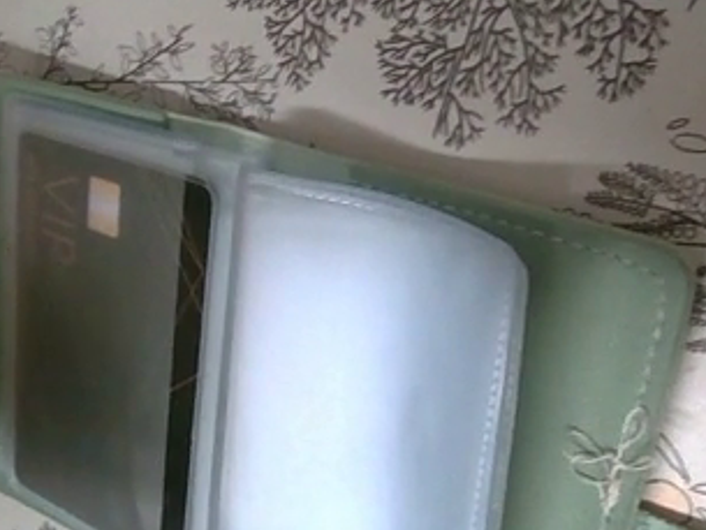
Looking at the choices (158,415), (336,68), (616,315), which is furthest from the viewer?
(158,415)

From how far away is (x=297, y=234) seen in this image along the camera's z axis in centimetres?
15.1

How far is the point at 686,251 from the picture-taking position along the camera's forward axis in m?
0.13

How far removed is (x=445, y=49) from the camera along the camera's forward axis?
0.14m

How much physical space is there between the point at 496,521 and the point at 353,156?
0.216 feet

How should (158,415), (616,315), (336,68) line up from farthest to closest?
(158,415)
(336,68)
(616,315)

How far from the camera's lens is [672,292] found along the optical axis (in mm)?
131

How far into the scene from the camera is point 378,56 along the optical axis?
0.497 ft

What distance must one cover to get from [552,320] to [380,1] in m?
0.06

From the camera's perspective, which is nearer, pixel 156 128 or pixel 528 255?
pixel 528 255

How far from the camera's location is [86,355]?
18.9 centimetres

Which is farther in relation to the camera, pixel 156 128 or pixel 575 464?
pixel 156 128

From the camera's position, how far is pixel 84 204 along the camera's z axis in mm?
182

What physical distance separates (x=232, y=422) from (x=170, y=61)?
7.1 centimetres

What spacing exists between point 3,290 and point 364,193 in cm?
10.4

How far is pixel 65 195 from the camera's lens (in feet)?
0.61

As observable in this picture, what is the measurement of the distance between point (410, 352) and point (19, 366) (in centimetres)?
10.6

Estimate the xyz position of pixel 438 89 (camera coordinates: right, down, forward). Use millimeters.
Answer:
(14, -28, 147)

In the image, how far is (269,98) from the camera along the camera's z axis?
0.542 ft

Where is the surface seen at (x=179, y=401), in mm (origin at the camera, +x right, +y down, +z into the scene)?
(-34, 27, 178)

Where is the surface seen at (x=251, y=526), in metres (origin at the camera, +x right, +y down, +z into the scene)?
(-0.019, 0.050, 0.170)
